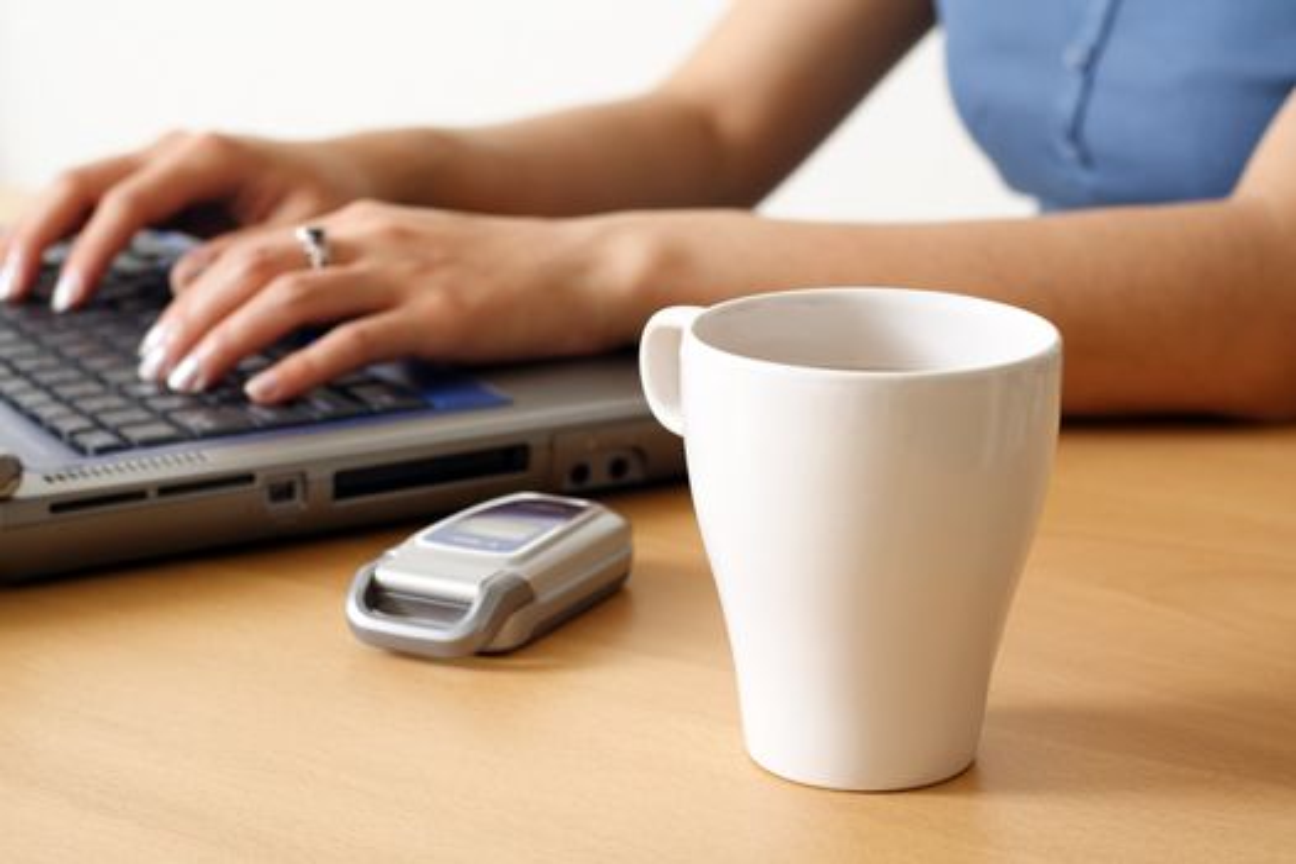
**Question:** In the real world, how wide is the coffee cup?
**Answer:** 79 millimetres

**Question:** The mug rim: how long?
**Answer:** 85 millimetres

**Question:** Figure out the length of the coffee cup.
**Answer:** 115 millimetres

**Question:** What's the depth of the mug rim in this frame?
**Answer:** 696 millimetres

